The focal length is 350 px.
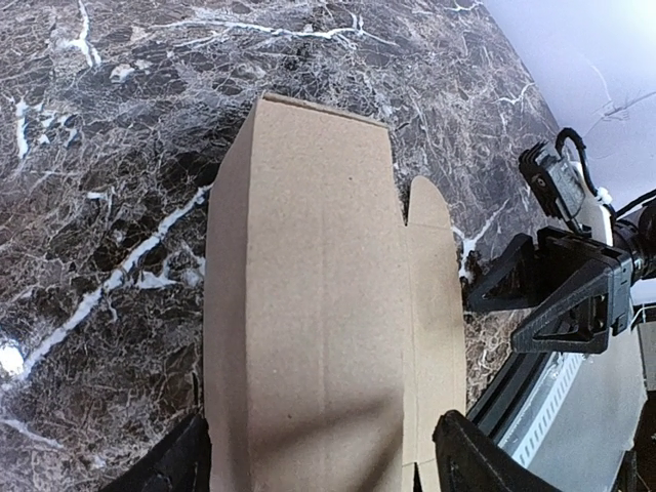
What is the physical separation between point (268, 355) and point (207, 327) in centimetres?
7.2

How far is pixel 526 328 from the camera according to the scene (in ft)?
0.626

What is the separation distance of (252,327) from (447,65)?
0.374m

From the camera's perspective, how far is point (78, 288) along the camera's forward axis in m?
0.145

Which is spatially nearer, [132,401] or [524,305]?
[132,401]

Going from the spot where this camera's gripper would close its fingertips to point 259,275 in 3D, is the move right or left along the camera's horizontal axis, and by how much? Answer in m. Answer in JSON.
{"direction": "left", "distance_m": 0.019}

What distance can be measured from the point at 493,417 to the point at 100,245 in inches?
12.62

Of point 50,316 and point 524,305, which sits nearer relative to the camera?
point 50,316

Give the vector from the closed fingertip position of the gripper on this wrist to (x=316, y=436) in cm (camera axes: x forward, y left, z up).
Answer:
(0.2, 0.3, -0.2)

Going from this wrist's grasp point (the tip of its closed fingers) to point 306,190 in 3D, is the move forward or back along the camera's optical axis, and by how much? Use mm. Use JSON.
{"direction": "forward", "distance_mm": 21}

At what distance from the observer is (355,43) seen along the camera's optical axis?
0.276 metres

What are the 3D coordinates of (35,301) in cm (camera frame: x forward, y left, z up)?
(13.2, 13.9, -2.7)

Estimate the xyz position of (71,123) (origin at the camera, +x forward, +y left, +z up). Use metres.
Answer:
(0.155, 0.140, 0.070)

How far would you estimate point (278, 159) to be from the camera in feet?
0.366

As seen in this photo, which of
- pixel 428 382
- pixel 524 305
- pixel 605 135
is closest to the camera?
pixel 428 382

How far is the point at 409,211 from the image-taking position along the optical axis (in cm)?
25.4

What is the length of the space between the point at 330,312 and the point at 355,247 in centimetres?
2.3

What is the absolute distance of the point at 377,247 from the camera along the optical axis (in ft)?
0.393

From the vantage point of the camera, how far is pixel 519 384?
0.283 m

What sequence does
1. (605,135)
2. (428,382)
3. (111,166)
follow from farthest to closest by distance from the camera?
(605,135) > (428,382) > (111,166)

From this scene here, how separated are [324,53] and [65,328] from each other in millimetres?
261

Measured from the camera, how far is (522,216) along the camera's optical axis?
34.2 cm

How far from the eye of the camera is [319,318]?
10.4cm

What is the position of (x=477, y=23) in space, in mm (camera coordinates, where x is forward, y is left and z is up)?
(432, -245, 349)

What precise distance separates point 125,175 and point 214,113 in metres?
0.068

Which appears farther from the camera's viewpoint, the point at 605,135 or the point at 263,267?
the point at 605,135

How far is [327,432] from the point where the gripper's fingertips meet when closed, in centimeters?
0.4
